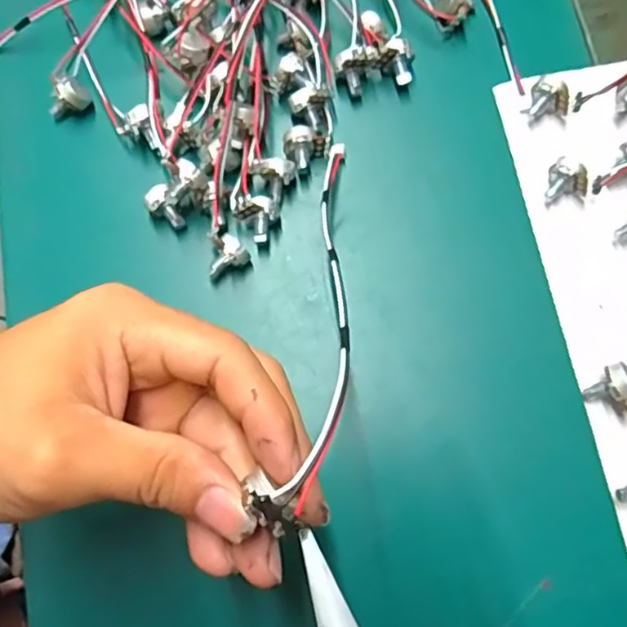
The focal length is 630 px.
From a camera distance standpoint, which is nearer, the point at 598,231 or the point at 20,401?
the point at 20,401

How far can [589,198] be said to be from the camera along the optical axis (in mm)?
300

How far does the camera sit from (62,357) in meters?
0.174

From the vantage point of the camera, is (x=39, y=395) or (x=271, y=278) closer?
(x=39, y=395)

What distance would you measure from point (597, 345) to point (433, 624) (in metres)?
0.140

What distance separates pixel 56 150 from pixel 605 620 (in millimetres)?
335

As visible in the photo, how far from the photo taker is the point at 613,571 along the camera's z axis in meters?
0.261

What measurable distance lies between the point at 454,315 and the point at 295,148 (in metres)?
0.108

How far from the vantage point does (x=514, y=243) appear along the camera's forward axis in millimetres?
295

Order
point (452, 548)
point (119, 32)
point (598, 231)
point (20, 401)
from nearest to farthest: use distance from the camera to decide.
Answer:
1. point (20, 401)
2. point (452, 548)
3. point (598, 231)
4. point (119, 32)

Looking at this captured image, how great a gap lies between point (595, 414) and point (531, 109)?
147mm

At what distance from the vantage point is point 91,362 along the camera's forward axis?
0.176m

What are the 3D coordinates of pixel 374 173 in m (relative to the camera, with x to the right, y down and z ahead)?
(0.030, -0.070, 0.311)

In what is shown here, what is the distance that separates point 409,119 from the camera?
31.7 centimetres

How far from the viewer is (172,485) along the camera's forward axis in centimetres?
17.4

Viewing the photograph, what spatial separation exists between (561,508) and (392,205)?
157 mm

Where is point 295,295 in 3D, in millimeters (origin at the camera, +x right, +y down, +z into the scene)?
(-8, -9, 295)

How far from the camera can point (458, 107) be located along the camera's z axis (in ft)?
1.037

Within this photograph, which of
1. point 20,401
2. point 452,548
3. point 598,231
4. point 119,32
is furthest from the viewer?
point 119,32

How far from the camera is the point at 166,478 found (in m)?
0.174

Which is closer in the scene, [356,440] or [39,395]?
[39,395]

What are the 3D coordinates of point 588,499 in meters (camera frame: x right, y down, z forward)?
(0.118, 0.080, 0.269)

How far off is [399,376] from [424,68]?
6.33 inches
